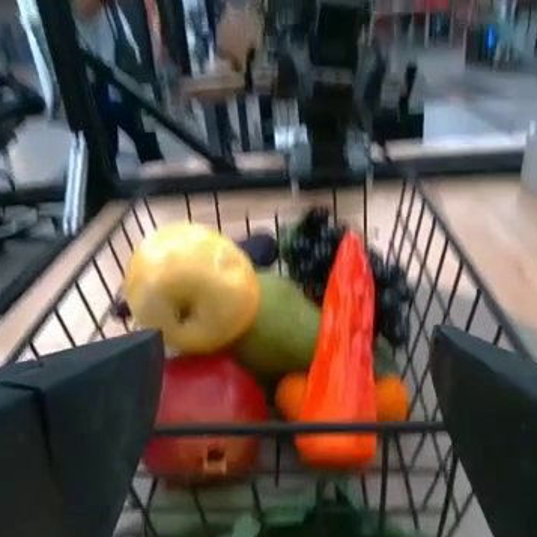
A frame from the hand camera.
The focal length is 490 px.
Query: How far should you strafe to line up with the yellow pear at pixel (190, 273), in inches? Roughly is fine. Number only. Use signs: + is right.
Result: -2
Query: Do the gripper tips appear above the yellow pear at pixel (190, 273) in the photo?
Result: no
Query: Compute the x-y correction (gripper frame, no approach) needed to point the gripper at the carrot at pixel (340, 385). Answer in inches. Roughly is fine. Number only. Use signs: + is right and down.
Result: (1, 4)
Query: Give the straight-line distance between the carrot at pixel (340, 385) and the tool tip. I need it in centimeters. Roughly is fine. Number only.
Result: 16
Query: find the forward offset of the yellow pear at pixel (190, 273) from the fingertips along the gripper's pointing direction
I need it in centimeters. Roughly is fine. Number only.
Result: 15
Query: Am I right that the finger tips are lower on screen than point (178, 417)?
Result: no
